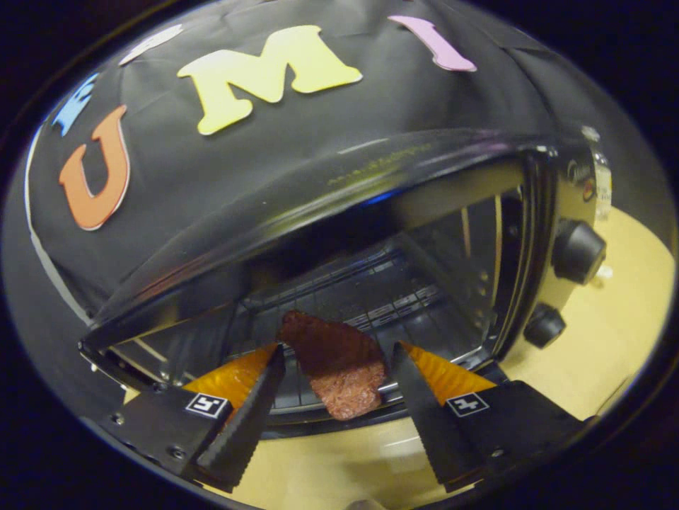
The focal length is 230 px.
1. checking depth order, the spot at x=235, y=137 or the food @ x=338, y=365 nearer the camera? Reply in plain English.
Pretty sure it's the food @ x=338, y=365.
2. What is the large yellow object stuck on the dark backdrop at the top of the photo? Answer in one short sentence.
It is a cutout of the letter M.
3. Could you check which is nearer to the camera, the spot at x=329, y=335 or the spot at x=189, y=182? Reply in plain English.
The spot at x=329, y=335, it seems.
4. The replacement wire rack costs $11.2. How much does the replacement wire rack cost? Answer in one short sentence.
The replacement wire rack costs $11.2.
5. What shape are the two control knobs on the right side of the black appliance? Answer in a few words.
Round
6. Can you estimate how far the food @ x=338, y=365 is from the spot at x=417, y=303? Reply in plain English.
I get 0.105 m.
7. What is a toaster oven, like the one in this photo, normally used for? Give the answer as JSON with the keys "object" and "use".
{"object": "toaster oven", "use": "toasting, baking or heating food"}
